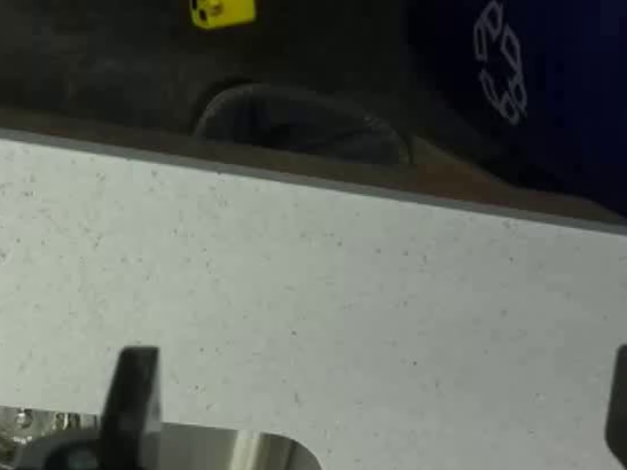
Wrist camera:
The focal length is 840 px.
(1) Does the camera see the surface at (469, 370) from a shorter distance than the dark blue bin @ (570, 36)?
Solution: Yep.
